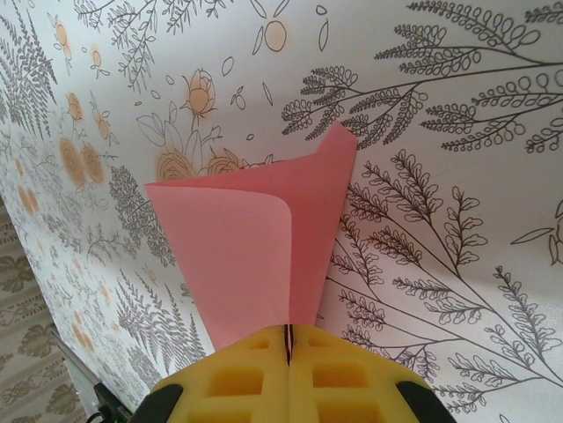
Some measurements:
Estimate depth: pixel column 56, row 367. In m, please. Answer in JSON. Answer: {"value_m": 0.661}
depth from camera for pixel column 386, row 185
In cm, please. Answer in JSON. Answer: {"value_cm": 10.4}
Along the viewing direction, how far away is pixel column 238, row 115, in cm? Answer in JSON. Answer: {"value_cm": 13.4}
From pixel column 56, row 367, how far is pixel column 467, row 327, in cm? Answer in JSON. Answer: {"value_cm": 79.5}
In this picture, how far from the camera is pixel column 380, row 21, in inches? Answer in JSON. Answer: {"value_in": 3.5}
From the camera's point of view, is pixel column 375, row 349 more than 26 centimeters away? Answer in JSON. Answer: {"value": false}
